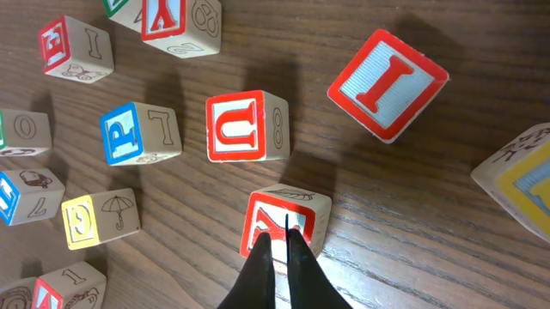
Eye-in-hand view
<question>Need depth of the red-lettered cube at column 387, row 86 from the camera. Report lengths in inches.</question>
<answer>3.8 inches</answer>
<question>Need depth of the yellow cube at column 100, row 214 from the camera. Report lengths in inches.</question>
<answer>6.5 inches</answer>
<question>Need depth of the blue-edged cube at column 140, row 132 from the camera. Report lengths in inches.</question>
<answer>5.8 inches</answer>
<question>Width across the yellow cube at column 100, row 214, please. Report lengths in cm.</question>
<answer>2.9 centimeters</answer>
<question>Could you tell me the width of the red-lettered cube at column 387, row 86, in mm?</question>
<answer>30 millimeters</answer>
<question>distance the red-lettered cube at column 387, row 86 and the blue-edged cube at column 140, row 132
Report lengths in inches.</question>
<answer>4.8 inches</answer>
